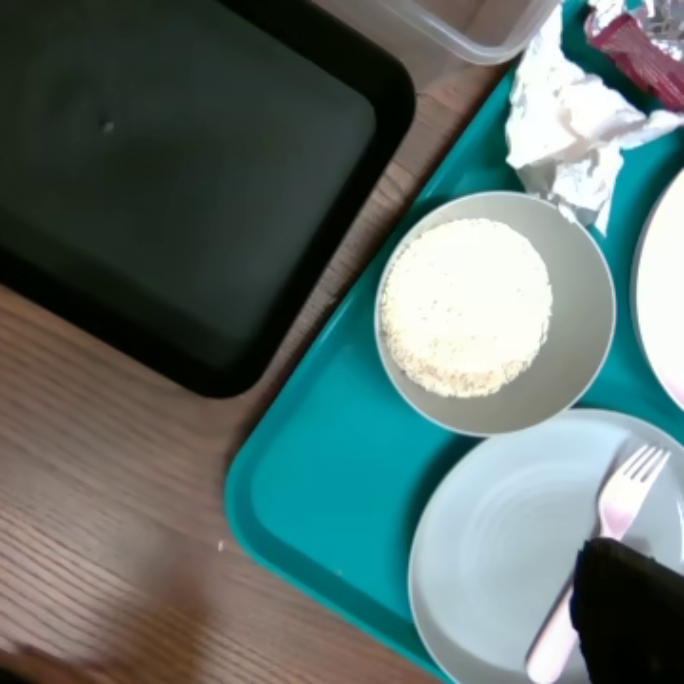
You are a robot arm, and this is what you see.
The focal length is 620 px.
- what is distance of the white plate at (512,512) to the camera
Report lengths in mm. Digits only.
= 360
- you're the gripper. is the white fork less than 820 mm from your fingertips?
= Yes.
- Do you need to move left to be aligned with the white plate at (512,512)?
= No.
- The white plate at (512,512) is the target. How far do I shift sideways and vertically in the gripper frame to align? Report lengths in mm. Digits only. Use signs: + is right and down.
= (134, 175)
